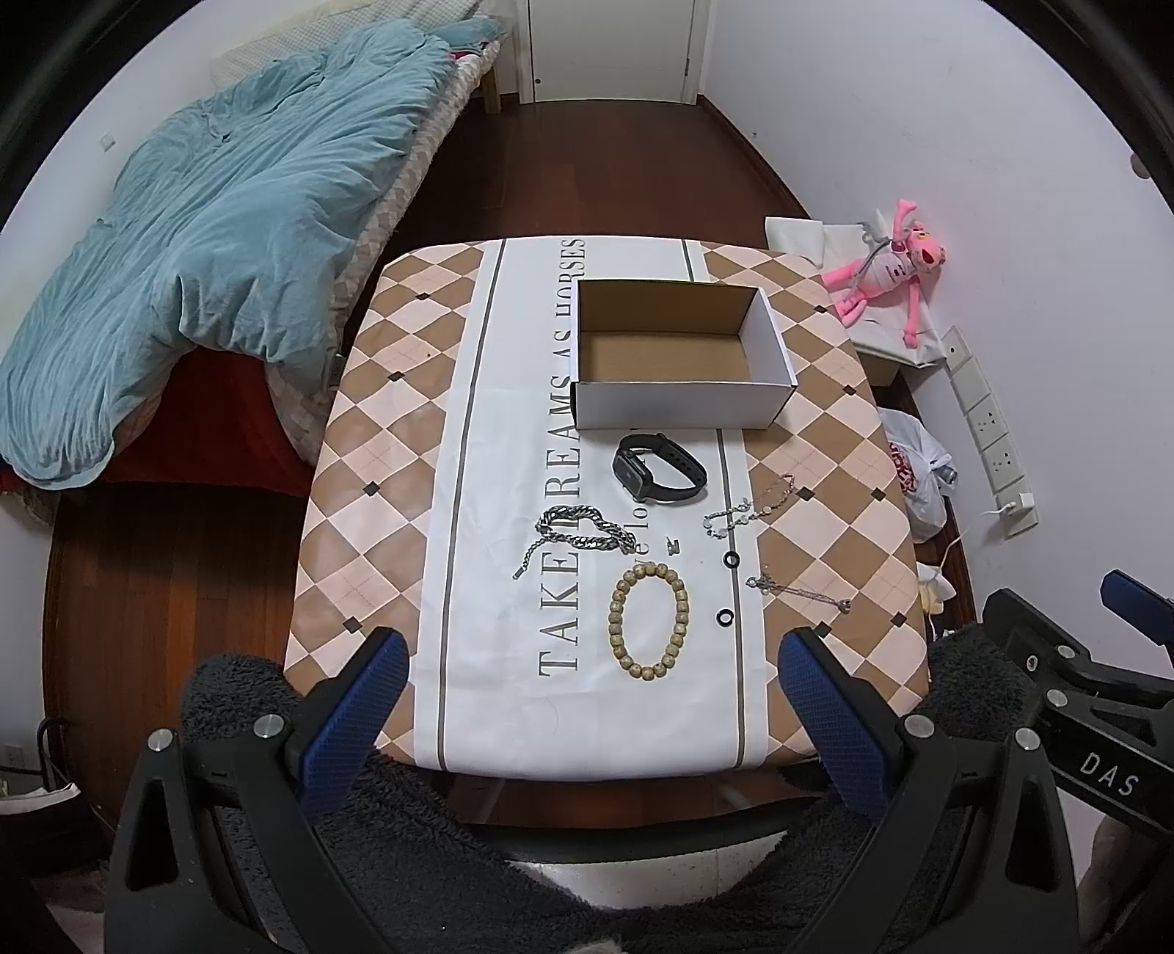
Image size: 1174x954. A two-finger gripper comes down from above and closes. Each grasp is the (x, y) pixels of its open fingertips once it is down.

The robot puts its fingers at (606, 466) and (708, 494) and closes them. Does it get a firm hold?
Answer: Yes

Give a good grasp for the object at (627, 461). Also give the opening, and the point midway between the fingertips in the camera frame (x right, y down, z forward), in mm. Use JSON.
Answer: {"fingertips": [[605, 475], [708, 465]], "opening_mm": 87, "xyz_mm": [56, -24, 367]}

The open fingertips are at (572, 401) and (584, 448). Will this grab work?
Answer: No

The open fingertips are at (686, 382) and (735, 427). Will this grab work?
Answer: Yes

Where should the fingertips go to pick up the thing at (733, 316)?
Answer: [[653, 433], [658, 379]]

